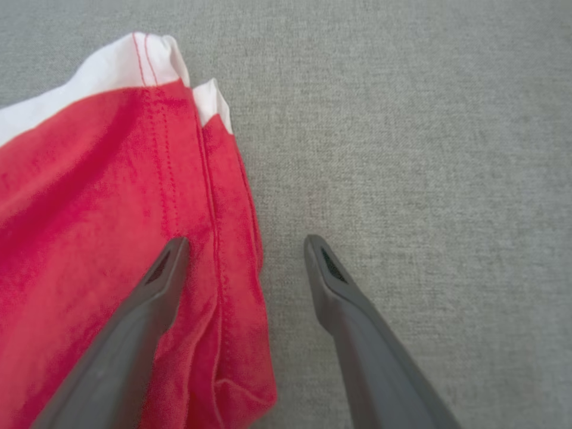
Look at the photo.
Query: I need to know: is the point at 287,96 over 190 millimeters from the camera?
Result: no
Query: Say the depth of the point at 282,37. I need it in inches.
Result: 5.7
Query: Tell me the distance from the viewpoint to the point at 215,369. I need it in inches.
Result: 3.5
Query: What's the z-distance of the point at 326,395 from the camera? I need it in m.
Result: 0.092
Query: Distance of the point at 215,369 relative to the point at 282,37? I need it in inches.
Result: 5.8
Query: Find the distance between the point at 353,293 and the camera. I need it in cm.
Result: 8.1
